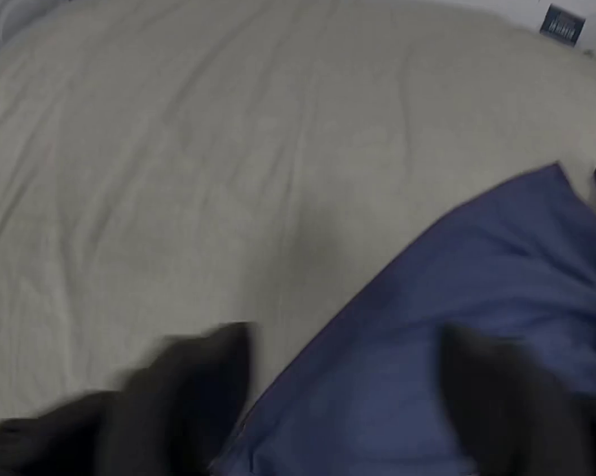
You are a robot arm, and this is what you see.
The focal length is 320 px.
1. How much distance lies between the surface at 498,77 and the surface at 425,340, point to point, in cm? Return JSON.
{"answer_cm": 51.6}
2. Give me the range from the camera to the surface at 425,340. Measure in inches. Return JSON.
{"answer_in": 9.3}
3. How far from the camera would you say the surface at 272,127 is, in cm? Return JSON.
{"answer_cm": 35.6}
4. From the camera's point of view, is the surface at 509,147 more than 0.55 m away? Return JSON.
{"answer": false}
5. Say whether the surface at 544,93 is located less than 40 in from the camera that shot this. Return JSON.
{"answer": true}
